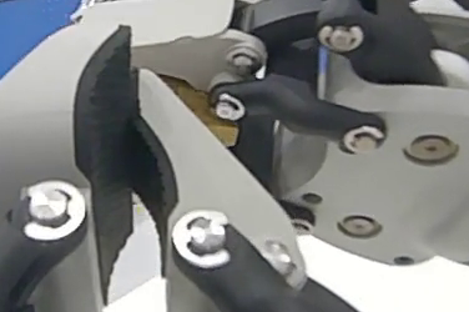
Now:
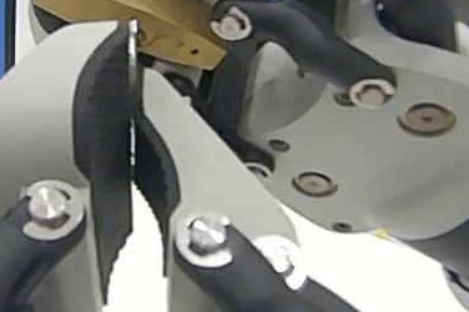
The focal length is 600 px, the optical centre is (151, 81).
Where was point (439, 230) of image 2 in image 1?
out of view
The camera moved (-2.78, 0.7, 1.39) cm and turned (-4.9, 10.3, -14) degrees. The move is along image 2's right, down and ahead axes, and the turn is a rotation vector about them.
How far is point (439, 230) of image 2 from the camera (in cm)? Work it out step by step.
Match in image 1: out of view, so can't triangulate
Estimated depth: about 15.6 cm
